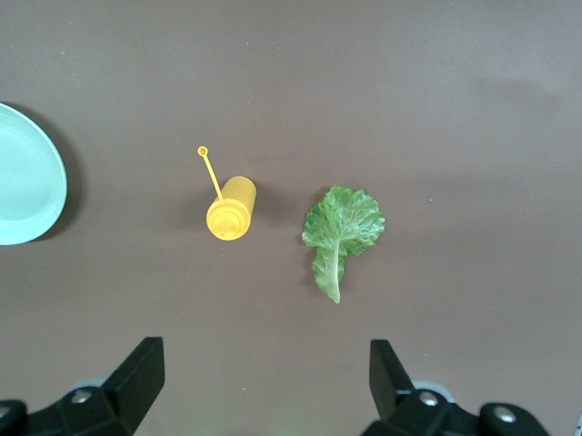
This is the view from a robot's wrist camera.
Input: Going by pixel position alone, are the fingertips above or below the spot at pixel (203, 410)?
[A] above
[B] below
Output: A
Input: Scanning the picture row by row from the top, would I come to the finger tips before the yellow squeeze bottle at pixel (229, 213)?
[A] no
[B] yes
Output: A
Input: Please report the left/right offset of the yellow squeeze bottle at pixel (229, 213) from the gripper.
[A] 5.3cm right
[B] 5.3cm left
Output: B
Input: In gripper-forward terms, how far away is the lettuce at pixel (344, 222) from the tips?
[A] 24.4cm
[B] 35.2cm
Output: B
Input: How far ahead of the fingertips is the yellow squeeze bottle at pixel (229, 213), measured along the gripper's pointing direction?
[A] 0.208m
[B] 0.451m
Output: A
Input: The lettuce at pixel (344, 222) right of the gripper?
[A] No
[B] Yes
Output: B
